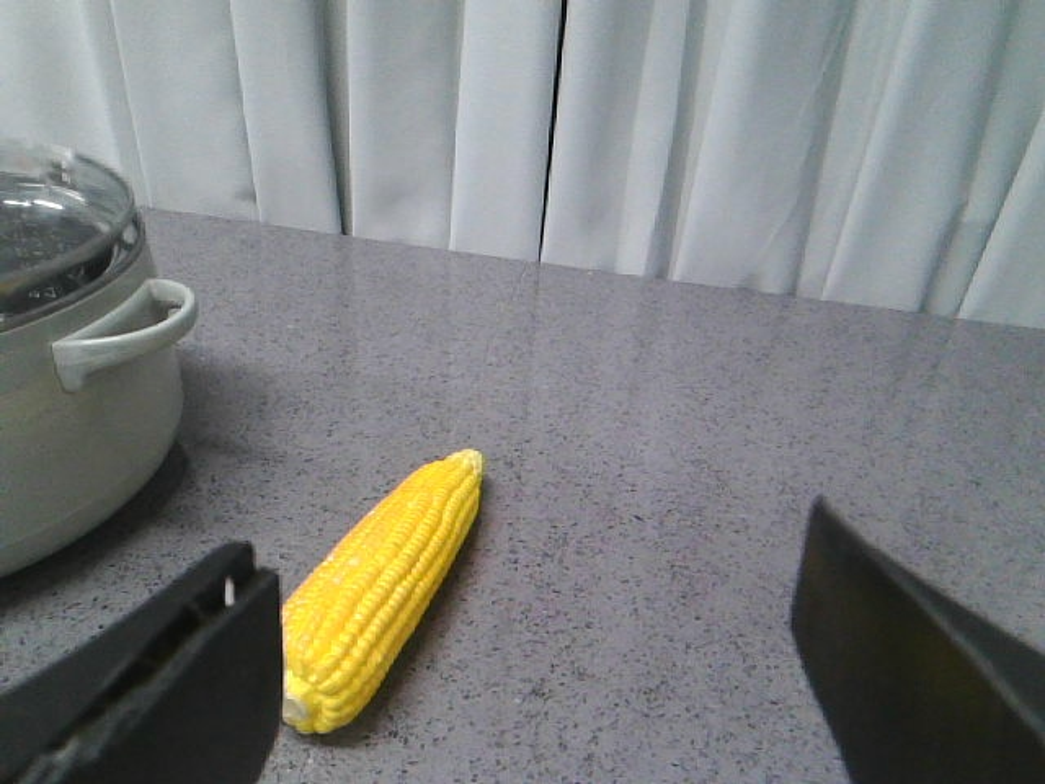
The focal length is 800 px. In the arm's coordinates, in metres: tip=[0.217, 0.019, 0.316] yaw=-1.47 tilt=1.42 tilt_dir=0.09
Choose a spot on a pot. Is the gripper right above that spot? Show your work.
Pot: pixel (92, 325)
Spot straight below the gripper: below the image
Offset right in the image ≈ -0.188 m
Offset up in the image ≈ 0.236 m
Image right, in the arm's axes = (cos(yaw), sin(yaw)) = (cos(-1.47), sin(-1.47)) = (0.101, -0.995)
Image up, in the arm's axes = (-sin(yaw), cos(yaw)) = (0.995, 0.101)
Move = offset right * image right + offset up * image up = -0.188 * (0.101, -0.995) + 0.236 * (0.995, 0.101) = (0.216, 0.211) m
Goal = tip + move = (0.217, 0.019) + (0.216, 0.211) = (0.433, 0.230) m
Length of the move = sqrt(0.216^2 + 0.211^2) = 0.302 m
Lined up (within 0.02 m)? 0.302 >= 0.02, so no
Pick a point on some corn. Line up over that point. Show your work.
Corn: pixel (350, 619)
Spot straight below the gripper: below the image
Offset right in the image ≈ -0.064 m
Offset up in the image ≈ 0.149 m
Image right, in the arm's axes = (cos(yaw), sin(yaw)) = (cos(-1.47), sin(-1.47)) = (0.101, -0.995)
Image up, in the arm's axes = (-sin(yaw), cos(yaw)) = (0.995, 0.101)
Move = offset right * image right + offset up * image up = -0.064 * (0.101, -0.995) + 0.149 * (0.995, 0.101) = (0.142, 0.079) m
Goal = tip + move = (0.217, 0.019) + (0.142, 0.079) = (0.359, 0.098) m
Length of the move = sqrt(0.142^2 + 0.079^2) = 0.162 m
Lined up before moving (within 0.02 m)? 0.162 >= 0.02, so no
